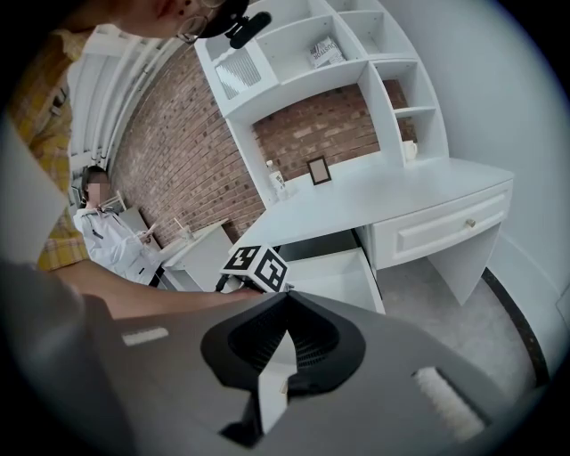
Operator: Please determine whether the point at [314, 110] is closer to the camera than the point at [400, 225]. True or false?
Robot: False
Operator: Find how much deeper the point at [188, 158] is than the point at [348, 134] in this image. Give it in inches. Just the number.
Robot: 10.1
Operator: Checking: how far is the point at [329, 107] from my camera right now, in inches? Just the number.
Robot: 24.3
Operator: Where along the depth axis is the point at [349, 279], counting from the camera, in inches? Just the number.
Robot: 14.1
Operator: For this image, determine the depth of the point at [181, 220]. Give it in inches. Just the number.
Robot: 50.3
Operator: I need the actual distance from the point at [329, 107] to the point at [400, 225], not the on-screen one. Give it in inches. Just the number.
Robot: 31.0
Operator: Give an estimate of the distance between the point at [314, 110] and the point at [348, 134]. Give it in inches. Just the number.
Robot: 9.6
